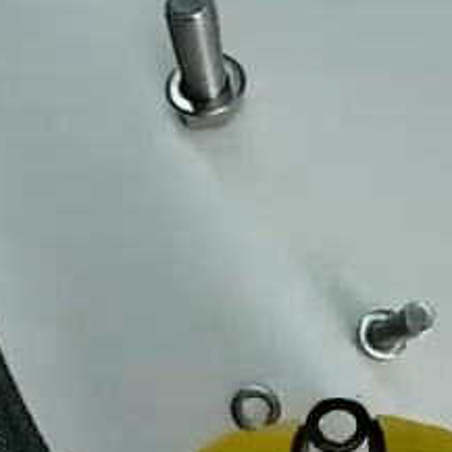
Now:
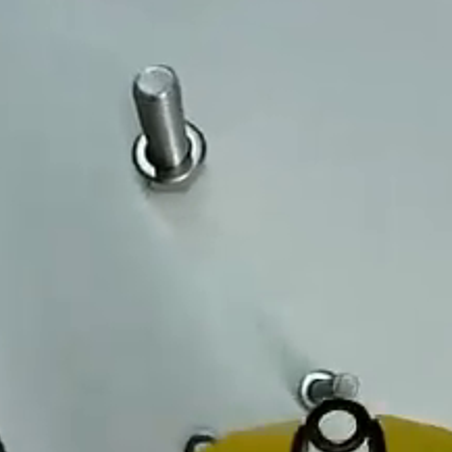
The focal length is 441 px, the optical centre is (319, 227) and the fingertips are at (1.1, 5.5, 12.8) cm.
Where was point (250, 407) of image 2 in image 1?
[300, 357]
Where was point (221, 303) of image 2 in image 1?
[266, 242]
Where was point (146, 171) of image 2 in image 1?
[181, 106]
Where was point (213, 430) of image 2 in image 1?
[262, 384]
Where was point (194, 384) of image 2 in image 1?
[238, 335]
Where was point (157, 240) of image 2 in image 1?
[194, 179]
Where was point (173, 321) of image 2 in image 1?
[214, 265]
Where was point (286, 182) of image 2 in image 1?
[330, 115]
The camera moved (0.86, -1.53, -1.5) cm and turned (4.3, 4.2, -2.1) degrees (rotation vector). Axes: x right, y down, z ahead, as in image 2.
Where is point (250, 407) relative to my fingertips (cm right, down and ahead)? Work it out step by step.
Match in image 1: (300, 357)
Lens distortion: too large to triangulate
Depth by eye: about 17.8 cm
Right of the camera: about -3.0 cm
Down from the camera: about 7.8 cm
From the fingertips = (right, down, depth) - fingertips = (-3.0, 7.8, 17.8) - (1.1, 5.5, 12.8) = (-4.1, 2.3, 5.0) cm
Would closing now pinch that exact spot? no
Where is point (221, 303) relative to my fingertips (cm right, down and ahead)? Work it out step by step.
Match in image 1: (266, 242)
Lens distortion: small
With the camera's turn undone = (266, 242) rotated by (-4.3, -4.2, 2.1) degrees = (231, 273)
Parallax in y = 273 - 303 = -30 px
Pixels from centre = 273 - 227 = 46 px
Depth = (focal length * move down - pixels from centre * move ahead) / parallax = (441 * (-1.53) - 46 * (-1.5)) / (-30) = (-674.73 - (-69)) / (-30) = -605.73 / (-30) = 20.2 cm
Right of the camera = (x - centre x) * depth / focal length = (221 - 319) * 20.2 / 441 = -4.5 cm
Down from the camera = (y - centre y) * depth / focal length = (303 - 227) * 20.2 / 441 = 3.5 cm
From the fingertips = (right, down, depth) - fingertips = (-4.5, 3.5, 20.2) - (1.1, 5.5, 12.8) = (-5.6, -2.0, 7.4) cm
Would closing now pinch that exact spot? no
